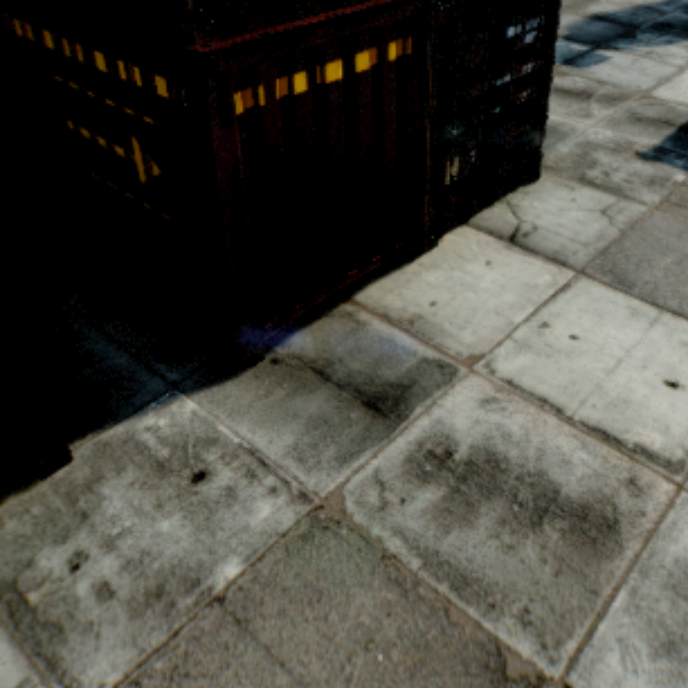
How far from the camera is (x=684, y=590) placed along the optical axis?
505 centimetres

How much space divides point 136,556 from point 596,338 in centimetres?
448

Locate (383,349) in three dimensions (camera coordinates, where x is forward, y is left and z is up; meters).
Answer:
(7.08, -0.41, -0.02)

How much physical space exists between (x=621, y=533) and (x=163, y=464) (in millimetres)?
3587

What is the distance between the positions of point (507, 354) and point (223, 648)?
11.4 feet

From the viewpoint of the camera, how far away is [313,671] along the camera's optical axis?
192 inches

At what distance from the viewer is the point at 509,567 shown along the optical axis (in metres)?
5.28

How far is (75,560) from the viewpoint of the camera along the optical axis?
5590 millimetres

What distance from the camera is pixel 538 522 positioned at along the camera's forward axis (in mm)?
5527

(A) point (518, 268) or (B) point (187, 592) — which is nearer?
(B) point (187, 592)

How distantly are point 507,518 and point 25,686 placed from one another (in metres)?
3.24

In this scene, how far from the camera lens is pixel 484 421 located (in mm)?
6311

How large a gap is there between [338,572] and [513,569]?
122 cm

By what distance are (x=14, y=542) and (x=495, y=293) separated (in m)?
4.79

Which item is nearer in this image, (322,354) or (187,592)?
(187,592)

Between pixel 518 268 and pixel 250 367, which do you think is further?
pixel 518 268

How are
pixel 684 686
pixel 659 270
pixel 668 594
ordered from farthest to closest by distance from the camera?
pixel 659 270
pixel 668 594
pixel 684 686

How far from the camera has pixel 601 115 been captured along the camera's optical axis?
1129cm

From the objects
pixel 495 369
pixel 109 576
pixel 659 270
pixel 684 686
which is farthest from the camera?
pixel 659 270

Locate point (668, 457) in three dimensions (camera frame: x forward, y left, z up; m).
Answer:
(5.89, -2.70, -0.92)

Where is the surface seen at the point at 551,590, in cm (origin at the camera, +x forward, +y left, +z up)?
(513, -145, -165)

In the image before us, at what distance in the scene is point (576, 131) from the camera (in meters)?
10.8

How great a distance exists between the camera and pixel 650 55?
1369 cm
